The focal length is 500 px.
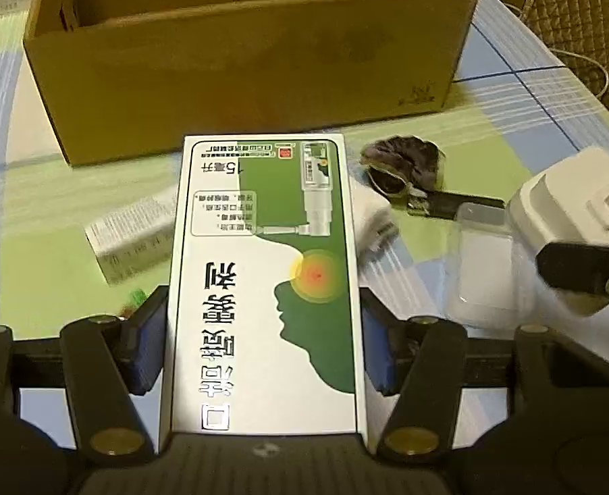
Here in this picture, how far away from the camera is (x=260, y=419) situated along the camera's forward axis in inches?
4.98

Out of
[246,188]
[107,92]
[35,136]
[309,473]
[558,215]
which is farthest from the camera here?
[35,136]

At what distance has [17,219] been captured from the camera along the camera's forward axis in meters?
0.351

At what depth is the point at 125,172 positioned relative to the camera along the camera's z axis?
0.386m

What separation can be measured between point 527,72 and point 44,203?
506 mm

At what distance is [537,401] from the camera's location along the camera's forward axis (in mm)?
71

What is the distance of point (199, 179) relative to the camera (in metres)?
0.158

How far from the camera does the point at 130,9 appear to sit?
1.581ft

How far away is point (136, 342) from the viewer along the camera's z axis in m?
0.110

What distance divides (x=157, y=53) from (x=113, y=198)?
0.122 metres

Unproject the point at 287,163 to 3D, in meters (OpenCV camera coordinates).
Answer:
(-0.005, -0.027, 0.162)

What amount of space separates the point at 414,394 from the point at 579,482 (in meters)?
0.032

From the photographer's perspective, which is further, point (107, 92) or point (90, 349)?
point (107, 92)

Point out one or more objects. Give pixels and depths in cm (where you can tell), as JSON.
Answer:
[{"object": "plug adapter", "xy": [583, 213], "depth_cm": 18.0}, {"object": "clear plastic case", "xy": [485, 280]}, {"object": "open cardboard box", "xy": [252, 77], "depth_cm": 35.4}]

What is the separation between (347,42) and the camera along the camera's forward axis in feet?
1.145

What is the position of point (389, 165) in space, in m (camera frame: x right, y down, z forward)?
(0.062, -0.059, 0.362)

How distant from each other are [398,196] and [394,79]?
0.098m

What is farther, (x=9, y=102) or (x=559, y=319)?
(x=9, y=102)
